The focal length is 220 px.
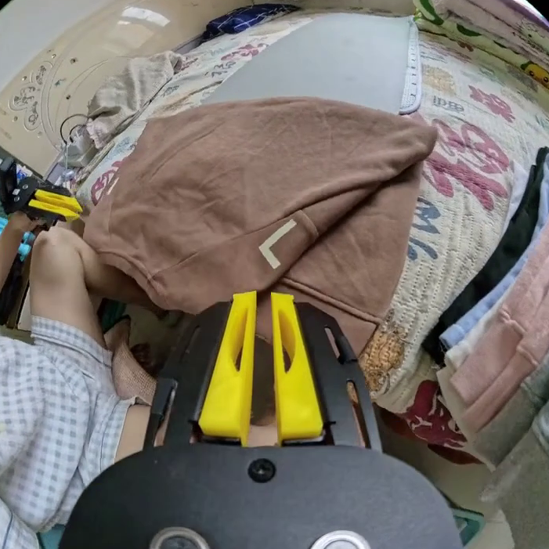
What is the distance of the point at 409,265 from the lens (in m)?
0.27

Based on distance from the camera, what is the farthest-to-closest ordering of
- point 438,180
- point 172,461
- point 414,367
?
point 438,180 → point 414,367 → point 172,461

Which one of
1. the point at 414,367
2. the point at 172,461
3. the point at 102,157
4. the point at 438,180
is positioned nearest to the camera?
the point at 172,461

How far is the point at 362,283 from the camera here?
0.25 meters

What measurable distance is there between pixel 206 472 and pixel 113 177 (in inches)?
30.08

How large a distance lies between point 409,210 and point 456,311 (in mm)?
145

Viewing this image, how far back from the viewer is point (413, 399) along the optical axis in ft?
0.76

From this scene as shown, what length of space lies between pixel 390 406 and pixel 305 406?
0.27 metres

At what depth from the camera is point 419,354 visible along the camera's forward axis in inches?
9.15

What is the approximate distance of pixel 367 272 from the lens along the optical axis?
0.26 metres

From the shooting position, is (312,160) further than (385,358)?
Yes

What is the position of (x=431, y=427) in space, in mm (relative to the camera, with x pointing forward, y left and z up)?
(218, -226, -203)

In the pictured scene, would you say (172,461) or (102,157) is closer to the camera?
(172,461)

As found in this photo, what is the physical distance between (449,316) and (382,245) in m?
0.12

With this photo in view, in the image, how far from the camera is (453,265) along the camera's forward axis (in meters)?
0.24

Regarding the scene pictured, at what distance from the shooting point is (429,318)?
9.30 inches

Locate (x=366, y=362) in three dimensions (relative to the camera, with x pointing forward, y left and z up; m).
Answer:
(0.254, -0.118, -0.109)

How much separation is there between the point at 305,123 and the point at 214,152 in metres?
0.17

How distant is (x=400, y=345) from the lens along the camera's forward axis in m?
0.24

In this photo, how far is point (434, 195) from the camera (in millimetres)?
296

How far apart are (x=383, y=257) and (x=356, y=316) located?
0.08m

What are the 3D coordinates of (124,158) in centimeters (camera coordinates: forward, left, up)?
(58.7, 48.4, 40.3)

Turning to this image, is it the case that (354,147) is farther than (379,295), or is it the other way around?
(354,147)
